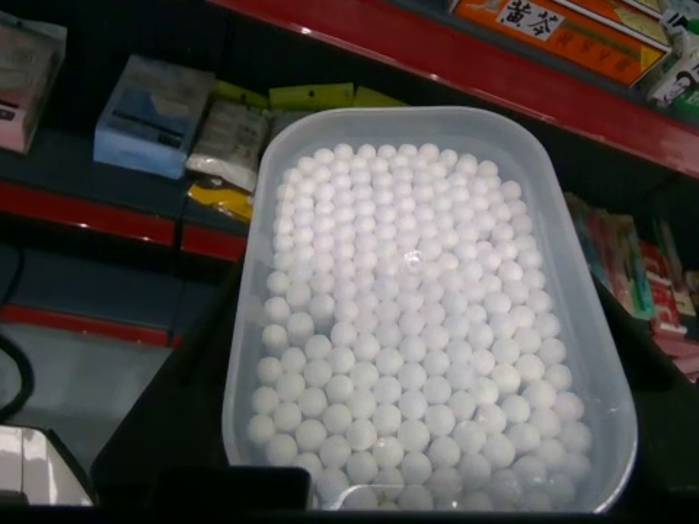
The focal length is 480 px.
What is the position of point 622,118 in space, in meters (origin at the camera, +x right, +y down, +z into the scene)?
(0.247, -0.130, 0.427)

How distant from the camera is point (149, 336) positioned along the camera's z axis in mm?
1047

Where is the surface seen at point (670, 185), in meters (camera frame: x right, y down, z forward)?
(0.653, -0.156, 0.955)

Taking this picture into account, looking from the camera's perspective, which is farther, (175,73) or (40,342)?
(40,342)

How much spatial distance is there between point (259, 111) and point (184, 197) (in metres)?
0.20

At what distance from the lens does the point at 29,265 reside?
0.99m

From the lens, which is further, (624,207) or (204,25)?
(624,207)

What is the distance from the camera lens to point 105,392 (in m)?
1.05

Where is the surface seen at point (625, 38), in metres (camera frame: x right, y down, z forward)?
(0.224, -0.182, 0.382)

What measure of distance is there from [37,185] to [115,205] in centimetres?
9.9

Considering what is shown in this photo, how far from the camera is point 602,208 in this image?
1011mm

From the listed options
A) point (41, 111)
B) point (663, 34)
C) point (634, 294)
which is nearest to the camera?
point (663, 34)

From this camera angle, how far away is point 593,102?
414mm

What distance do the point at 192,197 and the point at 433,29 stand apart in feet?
1.52

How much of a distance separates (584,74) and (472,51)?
0.11 metres

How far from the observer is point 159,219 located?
2.269 ft

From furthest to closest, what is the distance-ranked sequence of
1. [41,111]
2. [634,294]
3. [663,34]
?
[634,294] > [41,111] > [663,34]

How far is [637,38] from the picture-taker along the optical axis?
1.255ft

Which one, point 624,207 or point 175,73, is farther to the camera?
point 624,207

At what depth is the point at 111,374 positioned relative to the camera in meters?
1.07

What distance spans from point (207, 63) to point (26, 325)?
2.302 ft

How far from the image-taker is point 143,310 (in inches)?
40.54

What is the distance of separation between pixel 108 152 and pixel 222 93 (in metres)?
0.21
